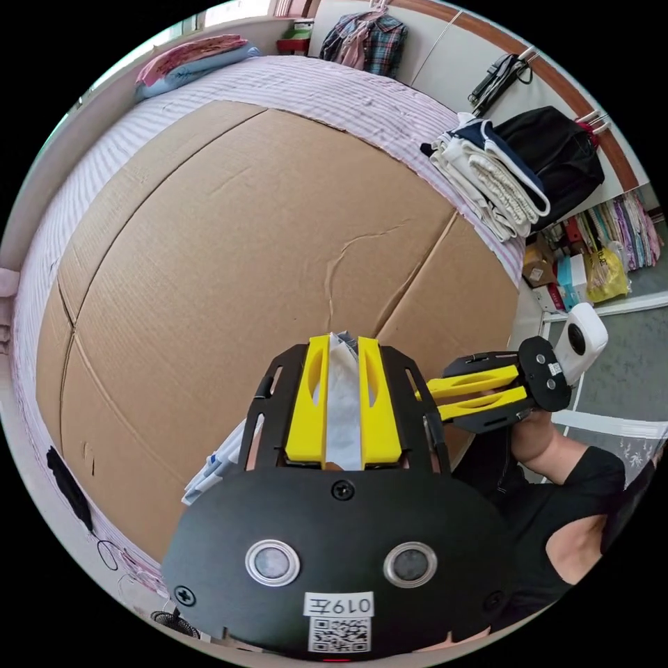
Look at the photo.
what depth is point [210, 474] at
0.238 m

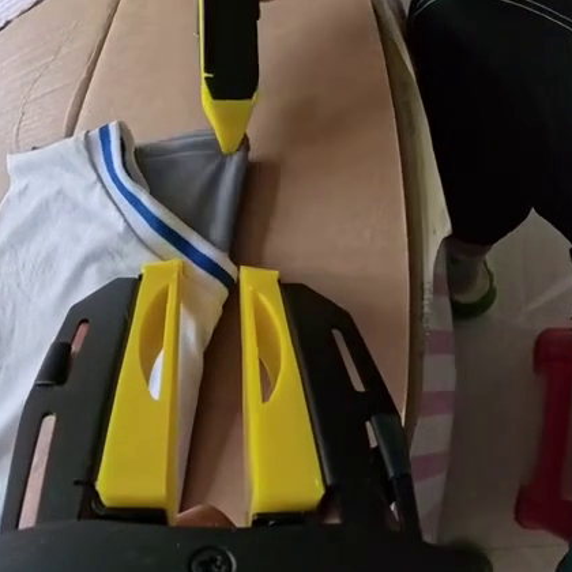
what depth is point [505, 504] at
0.979 m

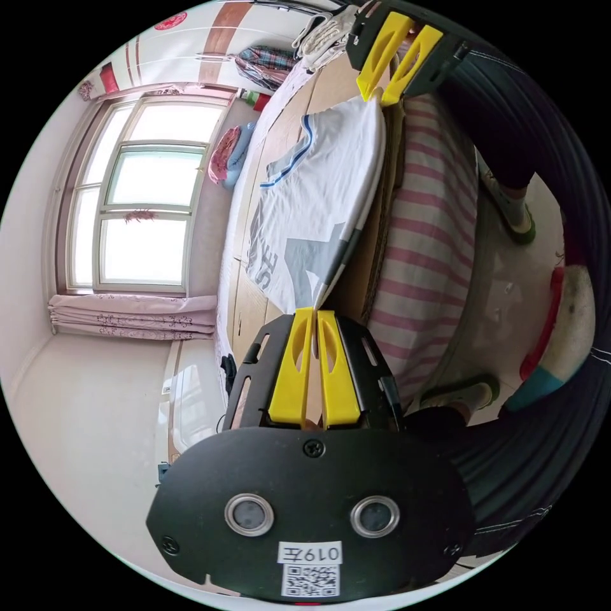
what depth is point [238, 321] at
1.120 m

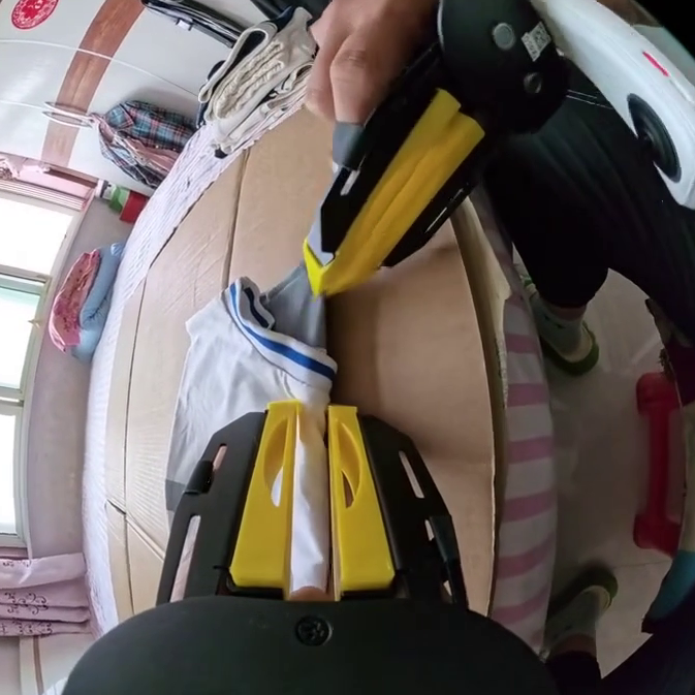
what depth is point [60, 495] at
1.560 m

